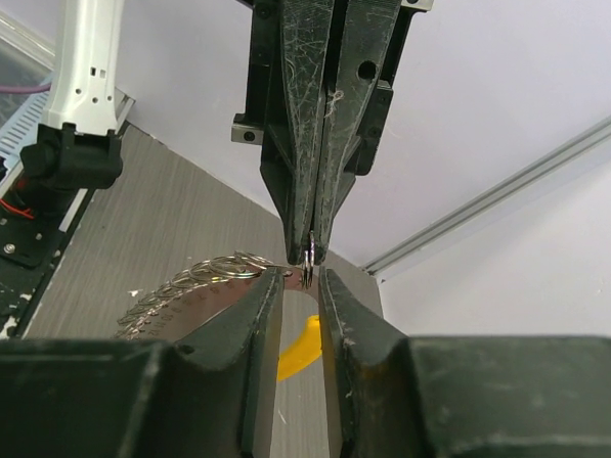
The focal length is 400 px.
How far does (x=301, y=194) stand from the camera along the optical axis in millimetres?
158

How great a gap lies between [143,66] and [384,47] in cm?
65.8

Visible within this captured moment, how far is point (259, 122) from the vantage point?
8.39 inches

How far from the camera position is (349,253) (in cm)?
109.1

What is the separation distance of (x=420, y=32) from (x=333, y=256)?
52.2 centimetres

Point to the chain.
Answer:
(183,285)

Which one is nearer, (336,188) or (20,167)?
(336,188)

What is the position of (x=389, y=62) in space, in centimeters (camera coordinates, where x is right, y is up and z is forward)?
(4.1, 8.0, 19.3)

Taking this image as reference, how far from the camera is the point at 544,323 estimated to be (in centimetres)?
73.6

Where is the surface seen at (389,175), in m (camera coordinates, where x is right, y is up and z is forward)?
(0.188, 0.120, 0.900)

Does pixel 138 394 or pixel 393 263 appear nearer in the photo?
pixel 138 394

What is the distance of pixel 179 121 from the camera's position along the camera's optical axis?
2.552 feet

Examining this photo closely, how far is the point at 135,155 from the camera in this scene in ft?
2.263

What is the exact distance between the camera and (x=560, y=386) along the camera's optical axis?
0.106ft

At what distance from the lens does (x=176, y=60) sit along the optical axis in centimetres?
69.5

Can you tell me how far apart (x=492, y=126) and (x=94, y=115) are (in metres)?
0.724

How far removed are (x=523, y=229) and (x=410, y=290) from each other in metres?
0.295
